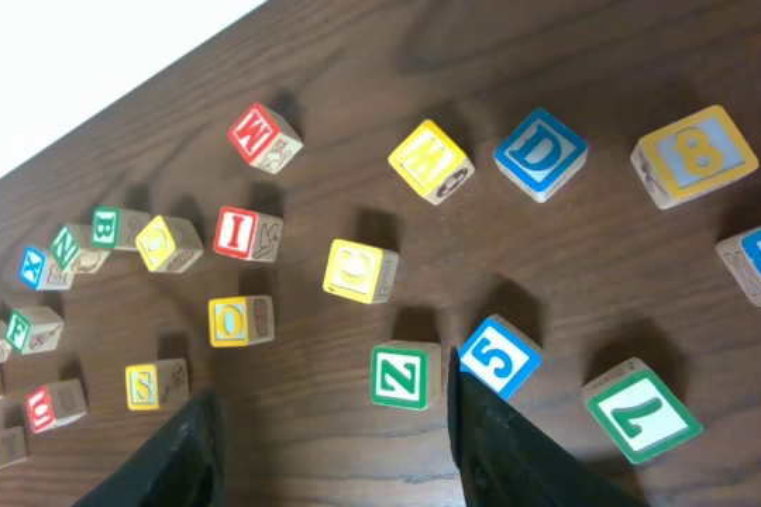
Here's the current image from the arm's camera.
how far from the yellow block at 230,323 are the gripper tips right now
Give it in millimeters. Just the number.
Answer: 199
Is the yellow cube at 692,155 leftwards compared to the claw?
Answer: No.
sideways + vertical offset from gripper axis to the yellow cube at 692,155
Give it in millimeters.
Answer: right by 149, then up by 30
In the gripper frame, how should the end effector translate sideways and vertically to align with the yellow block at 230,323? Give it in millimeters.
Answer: left by 59, then down by 88
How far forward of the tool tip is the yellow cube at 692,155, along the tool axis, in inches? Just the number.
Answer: 4.5
